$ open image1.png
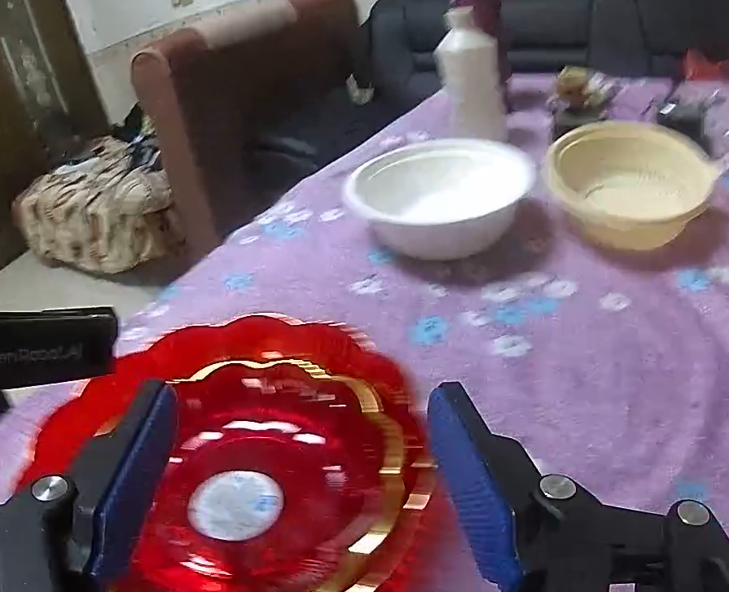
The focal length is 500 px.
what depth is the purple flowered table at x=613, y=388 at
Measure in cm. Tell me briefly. I'd say 25.3 centimeters.
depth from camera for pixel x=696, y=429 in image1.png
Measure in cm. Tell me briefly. It's about 21.6 centimeters away.
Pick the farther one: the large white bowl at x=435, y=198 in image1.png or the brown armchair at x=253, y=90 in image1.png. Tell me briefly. That would be the brown armchair.
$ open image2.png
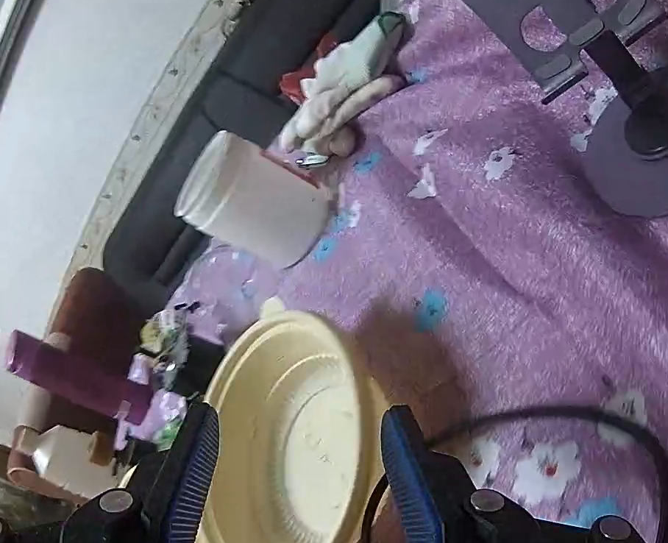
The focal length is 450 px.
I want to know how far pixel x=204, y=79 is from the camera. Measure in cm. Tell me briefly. Looks like 133.2 centimeters.
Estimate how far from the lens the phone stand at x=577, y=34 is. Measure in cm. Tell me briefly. Estimated at 11.7 centimeters.
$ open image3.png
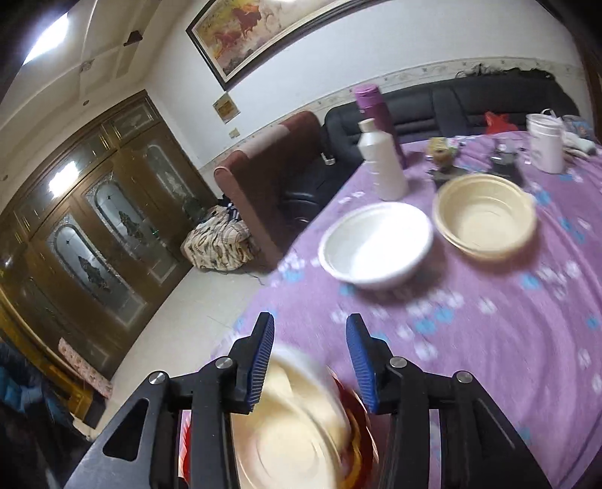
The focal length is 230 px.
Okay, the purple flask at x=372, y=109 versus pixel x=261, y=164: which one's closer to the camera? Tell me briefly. The purple flask at x=372, y=109 is nearer the lens.
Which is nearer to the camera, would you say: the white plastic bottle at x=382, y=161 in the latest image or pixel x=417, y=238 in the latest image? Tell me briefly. Pixel x=417, y=238 in the latest image is closest.
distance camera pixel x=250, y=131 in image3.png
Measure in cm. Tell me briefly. It's roughly 211.5 centimeters from the lens.
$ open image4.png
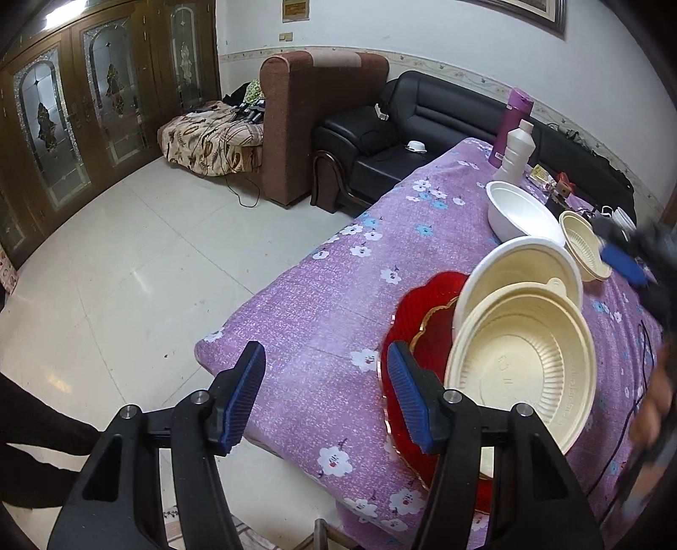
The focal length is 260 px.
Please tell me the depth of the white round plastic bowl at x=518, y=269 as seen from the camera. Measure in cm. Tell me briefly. It's about 15.8 centimeters away.
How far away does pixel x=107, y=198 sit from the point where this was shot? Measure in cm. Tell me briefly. Roughly 169.1 centimeters from the viewpoint.
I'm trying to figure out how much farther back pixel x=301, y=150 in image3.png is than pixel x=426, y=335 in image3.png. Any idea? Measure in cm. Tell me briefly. Depth difference is 132.6 centimeters.
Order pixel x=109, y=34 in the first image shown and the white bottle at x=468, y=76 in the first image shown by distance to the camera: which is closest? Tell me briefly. the white bottle at x=468, y=76 in the first image shown
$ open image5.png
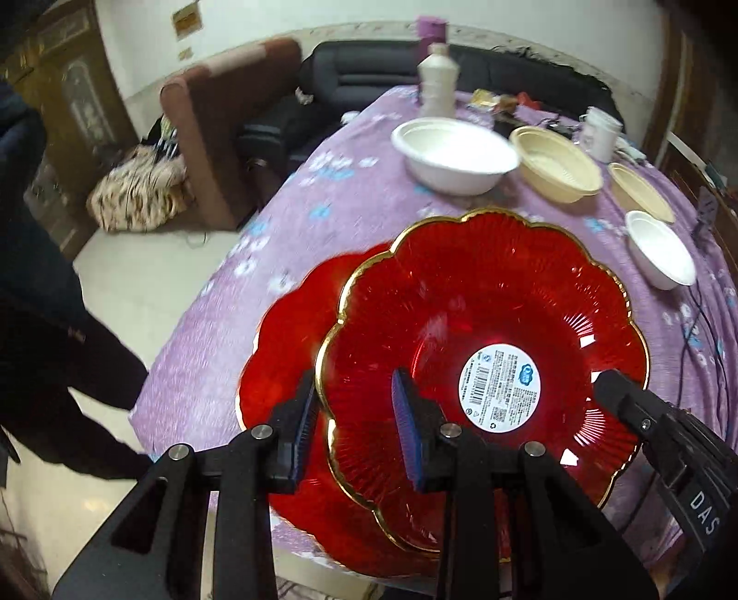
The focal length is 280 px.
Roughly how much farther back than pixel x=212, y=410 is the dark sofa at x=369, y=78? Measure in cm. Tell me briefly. Roughly 99.1 centimeters farther from the camera.
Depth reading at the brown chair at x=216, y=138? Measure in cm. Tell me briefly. Its depth is about 100.4 centimeters.
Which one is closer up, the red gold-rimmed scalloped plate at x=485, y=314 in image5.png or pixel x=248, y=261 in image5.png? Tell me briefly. The nearer one is the red gold-rimmed scalloped plate at x=485, y=314 in image5.png.
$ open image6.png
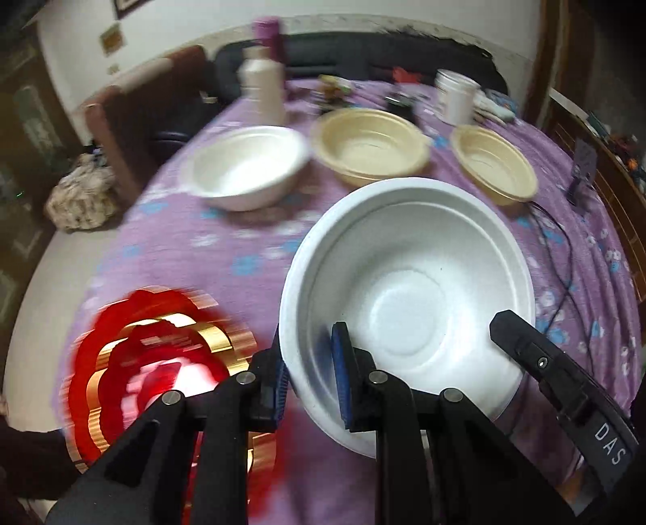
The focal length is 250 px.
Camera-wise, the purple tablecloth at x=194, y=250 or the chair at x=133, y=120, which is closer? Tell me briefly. The purple tablecloth is nearer.
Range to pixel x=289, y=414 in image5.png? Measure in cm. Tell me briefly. Roughly 8.8 centimeters from the viewpoint.
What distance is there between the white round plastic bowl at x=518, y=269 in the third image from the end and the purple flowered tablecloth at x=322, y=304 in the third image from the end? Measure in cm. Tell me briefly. About 16.5 centimeters apart.
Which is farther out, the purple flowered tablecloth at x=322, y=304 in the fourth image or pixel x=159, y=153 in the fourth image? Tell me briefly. Pixel x=159, y=153 in the fourth image, by depth.
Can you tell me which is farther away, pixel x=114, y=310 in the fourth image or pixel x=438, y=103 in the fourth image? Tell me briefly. Pixel x=438, y=103 in the fourth image is the farther one.
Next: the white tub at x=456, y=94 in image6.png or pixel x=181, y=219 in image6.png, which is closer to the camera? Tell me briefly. That would be pixel x=181, y=219 in image6.png.
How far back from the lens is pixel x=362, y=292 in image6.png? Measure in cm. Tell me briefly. I'd say 14.7 centimeters.
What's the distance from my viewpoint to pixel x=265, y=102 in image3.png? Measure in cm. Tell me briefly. Around 177.4 centimeters.
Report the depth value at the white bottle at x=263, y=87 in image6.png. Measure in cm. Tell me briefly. 32.7 centimeters or so.
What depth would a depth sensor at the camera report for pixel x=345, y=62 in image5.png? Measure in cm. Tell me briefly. Its depth is about 113.3 centimeters.
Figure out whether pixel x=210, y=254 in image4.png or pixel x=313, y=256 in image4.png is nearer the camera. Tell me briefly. Pixel x=313, y=256 in image4.png, I think.
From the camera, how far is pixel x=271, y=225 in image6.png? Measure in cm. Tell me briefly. Roughly 27.7 centimeters.
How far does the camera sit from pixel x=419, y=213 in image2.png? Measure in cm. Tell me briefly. It's about 25.6 centimeters away.
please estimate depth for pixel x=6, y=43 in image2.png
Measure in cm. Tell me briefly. That's 116.8 centimeters.
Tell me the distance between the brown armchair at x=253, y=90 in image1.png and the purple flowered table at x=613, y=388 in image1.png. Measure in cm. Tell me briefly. roughly 144.8 centimeters
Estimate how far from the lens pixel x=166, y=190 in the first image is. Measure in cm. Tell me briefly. It's about 149.3 centimeters away.
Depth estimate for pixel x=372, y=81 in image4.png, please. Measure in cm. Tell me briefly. Somewhere near 131.5 centimeters.
